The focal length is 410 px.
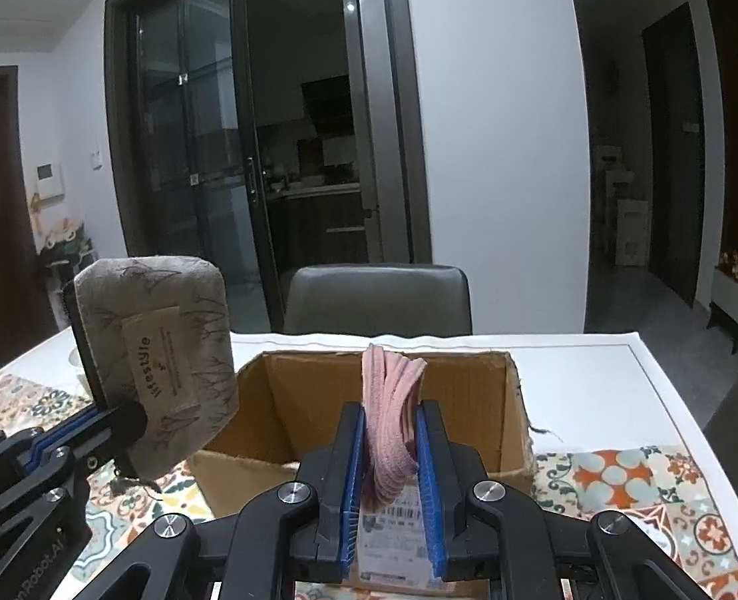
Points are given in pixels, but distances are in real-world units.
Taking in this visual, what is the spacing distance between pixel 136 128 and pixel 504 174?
1780 millimetres

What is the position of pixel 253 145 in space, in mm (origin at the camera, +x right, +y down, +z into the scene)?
(-494, -652, 1607)

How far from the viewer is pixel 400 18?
3.947 feet

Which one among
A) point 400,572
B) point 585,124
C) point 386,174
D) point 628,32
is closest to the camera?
point 400,572

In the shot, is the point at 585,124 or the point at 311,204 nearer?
the point at 585,124

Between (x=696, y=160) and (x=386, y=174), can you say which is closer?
(x=386, y=174)

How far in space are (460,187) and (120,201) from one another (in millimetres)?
1654

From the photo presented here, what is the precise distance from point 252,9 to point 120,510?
1916 mm

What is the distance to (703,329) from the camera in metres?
1.899

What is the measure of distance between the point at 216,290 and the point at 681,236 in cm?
323.0

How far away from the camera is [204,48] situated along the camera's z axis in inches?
59.67

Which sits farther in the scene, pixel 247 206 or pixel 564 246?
pixel 247 206

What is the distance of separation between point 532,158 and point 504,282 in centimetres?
46.5

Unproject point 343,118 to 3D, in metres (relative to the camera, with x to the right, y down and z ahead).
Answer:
(-0.246, -1.635, 3.447)

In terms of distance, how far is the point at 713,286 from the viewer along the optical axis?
1787 mm

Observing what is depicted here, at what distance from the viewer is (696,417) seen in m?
1.270

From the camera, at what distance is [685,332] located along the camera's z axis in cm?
190.7

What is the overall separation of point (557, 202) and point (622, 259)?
228.5 cm

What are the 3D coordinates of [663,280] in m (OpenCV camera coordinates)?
(2.351, -0.169, 2.680)

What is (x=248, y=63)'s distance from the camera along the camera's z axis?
1481 mm

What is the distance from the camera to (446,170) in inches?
53.71

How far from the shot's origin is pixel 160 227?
1.925 meters

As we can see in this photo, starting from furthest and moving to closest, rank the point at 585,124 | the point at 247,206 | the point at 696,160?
1. the point at 696,160
2. the point at 247,206
3. the point at 585,124
